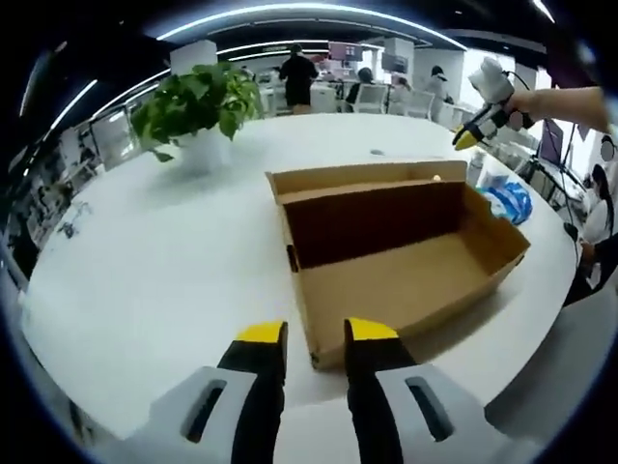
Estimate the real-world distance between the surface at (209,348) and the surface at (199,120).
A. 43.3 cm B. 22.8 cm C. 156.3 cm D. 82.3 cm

A. 43.3 cm

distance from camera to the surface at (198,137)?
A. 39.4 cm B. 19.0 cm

A. 39.4 cm

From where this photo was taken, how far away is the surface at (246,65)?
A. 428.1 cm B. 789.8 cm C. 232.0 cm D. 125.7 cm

A. 428.1 cm

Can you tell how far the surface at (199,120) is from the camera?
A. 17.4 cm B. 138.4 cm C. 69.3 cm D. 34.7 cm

D. 34.7 cm

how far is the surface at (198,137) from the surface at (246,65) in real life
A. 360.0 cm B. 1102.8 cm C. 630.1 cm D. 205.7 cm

C. 630.1 cm

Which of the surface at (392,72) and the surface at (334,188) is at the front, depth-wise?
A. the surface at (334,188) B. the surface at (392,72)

A. the surface at (334,188)

